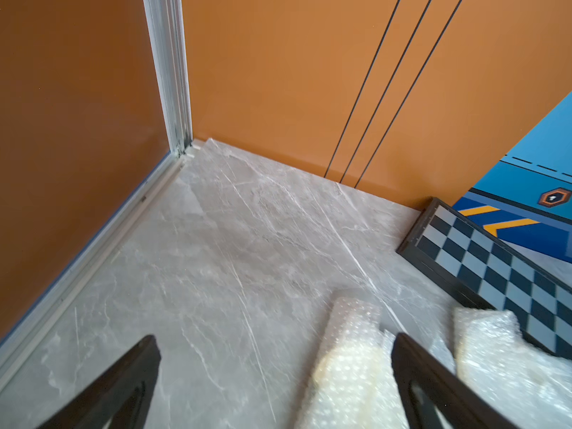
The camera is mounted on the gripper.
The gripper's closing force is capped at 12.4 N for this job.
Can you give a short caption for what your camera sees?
A gripper above a grey marble-patterned surface with bubble wrap and a checkered board, enclosed by orange panels.

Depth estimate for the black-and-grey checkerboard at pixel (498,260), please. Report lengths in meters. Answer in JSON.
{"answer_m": 0.430}

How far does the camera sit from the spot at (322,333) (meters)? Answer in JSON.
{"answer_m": 0.332}

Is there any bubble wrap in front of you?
Yes, there is bubble wrap lying on the surface near your gripper.

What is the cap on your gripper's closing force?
My gripper's closing force is capped at 12.4 N.

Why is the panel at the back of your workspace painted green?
The back panel isn't green; it is mostly orange, with thin dark lines and a blue section at the right.

